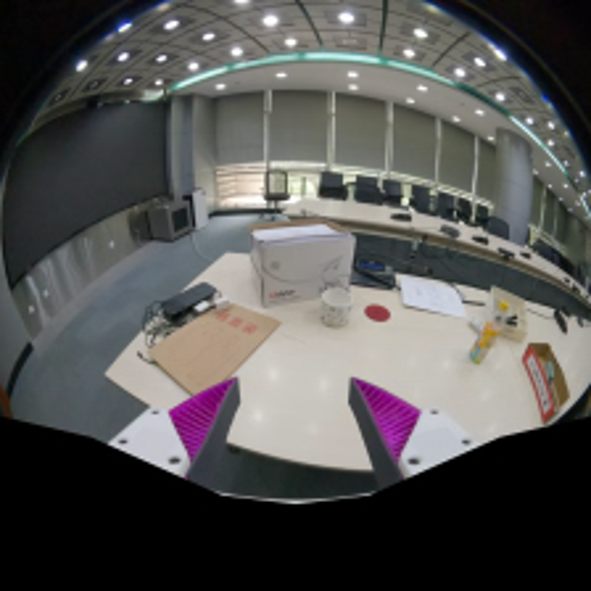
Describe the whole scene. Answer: A gripper with two purple-ridged fingers is facing a pale table in a large meeting room. On the table are a white box, a patterned cup, a brown envelope, some papers and a few other small items. Behind it are long tables with dark chairs, window blinds and a ceiling full of lights.
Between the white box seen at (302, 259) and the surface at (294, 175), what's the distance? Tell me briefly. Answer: Close to 481.2 centimetres.
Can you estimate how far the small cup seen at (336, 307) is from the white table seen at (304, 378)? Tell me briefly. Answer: About 21.9 centimetres, straight-line.
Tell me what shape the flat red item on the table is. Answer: The flat red item is round, like a disc.
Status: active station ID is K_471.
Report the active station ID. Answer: The active station ID is K_471.
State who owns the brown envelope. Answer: I can't tell from the photo who owns the brown envelope.
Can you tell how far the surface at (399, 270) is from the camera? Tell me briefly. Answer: 208.9 centimetres or so.
